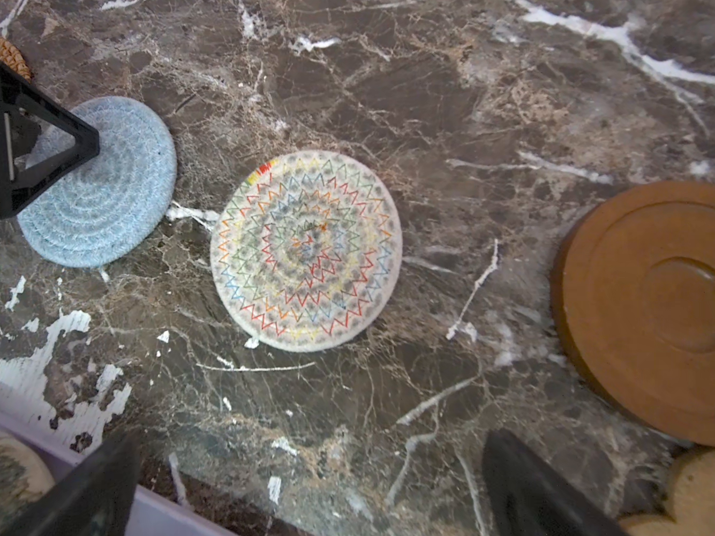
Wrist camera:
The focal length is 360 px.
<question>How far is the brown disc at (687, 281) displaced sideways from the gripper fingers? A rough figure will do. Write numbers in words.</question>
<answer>eighteen centimetres to the right</answer>
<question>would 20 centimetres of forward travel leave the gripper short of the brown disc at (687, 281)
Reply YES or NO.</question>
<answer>NO</answer>
